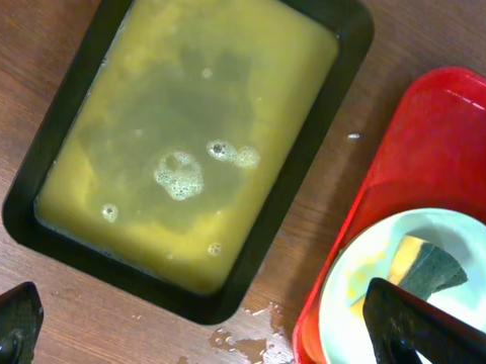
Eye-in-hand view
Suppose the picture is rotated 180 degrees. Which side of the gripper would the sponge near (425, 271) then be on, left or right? left
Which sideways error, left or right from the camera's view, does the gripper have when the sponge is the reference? left
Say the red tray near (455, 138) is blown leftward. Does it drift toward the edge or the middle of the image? the middle
